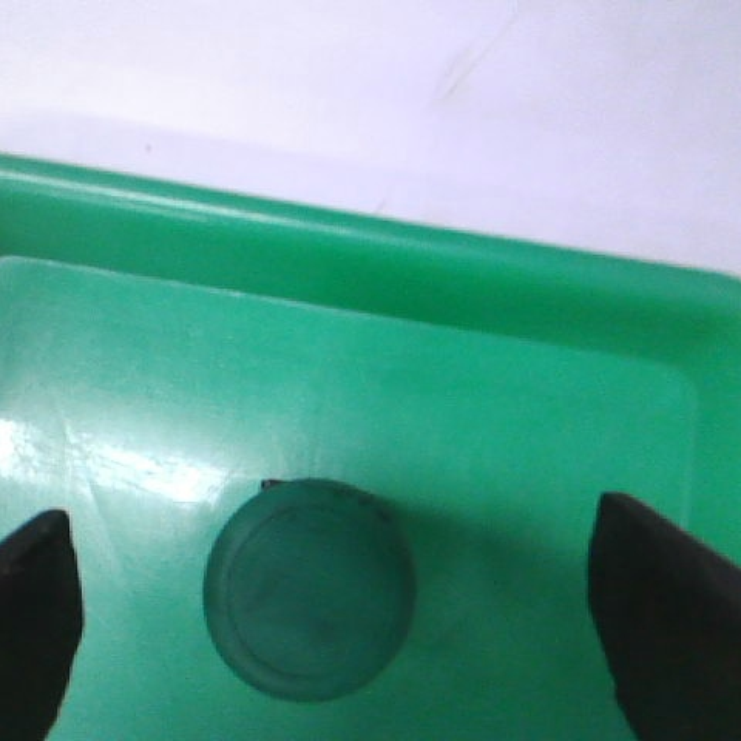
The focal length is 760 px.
**Question:** How far should the end effector advance along its axis to be level with the round green cap? Tell me briefly.
**Answer:** Something like 1.9 cm.

**Question:** What left-right and up-down translation of the end effector aligns it with the round green cap, leaving depth alone? Answer in a sentence.
**Answer:** The move is 0.6 cm left and 2.0 cm down.

